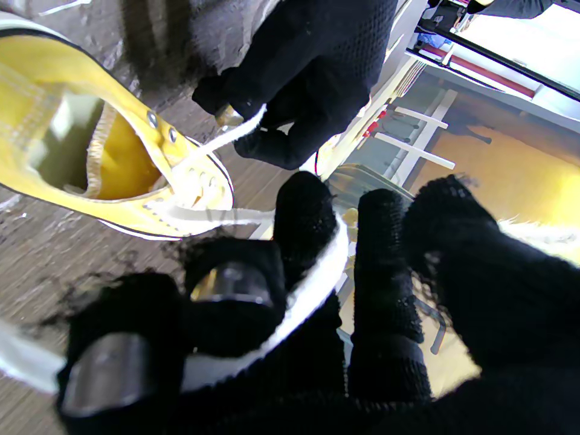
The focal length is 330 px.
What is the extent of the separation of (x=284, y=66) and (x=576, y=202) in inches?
31.49

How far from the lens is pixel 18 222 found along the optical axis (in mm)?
179

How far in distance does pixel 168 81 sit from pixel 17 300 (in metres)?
0.180

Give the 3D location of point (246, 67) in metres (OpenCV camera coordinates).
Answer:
(-0.021, -0.072, 0.159)

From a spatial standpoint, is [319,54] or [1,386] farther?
[1,386]

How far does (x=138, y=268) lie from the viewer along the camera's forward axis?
12.74 inches

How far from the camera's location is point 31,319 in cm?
23.0

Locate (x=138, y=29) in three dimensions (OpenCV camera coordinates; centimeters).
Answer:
(-8.7, -10.8, 18.5)

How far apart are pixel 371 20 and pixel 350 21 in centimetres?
1.0

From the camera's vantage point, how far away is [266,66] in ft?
0.510

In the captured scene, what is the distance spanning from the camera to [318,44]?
15.3 centimetres

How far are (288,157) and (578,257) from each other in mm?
694

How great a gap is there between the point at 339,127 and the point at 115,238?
0.673 ft

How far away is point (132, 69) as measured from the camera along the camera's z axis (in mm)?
194

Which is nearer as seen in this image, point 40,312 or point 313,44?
point 313,44

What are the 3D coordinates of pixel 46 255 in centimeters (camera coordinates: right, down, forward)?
(-16.4, 2.6, 21.2)

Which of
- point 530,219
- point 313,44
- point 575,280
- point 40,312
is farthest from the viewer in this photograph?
point 530,219

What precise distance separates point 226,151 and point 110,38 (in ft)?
0.618

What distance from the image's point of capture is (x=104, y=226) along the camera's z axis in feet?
0.814

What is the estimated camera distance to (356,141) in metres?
0.822

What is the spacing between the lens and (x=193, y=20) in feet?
0.714

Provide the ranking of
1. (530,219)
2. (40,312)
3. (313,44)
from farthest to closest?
(530,219) → (40,312) → (313,44)

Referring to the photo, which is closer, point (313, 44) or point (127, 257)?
point (313, 44)
